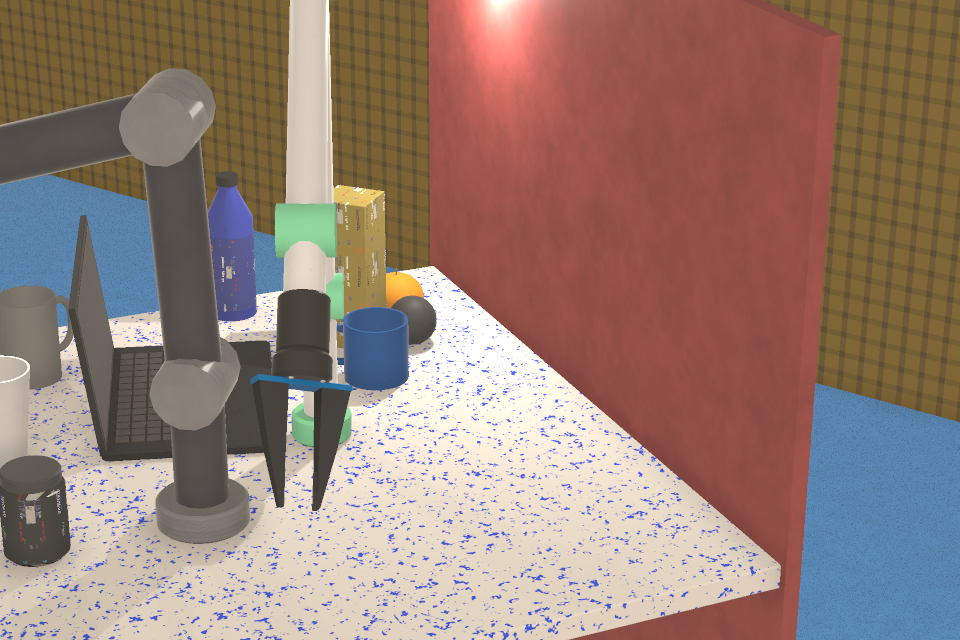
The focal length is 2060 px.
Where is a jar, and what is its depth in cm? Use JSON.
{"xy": [34, 511], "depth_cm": 220.9}
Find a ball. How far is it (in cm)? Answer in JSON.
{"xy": [417, 318], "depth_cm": 275.4}
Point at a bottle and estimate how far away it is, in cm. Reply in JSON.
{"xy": [232, 251], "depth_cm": 282.3}
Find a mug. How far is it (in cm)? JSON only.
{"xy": [375, 348], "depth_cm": 263.6}
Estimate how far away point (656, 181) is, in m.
2.37
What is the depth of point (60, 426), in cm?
255.9
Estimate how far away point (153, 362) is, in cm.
270.5
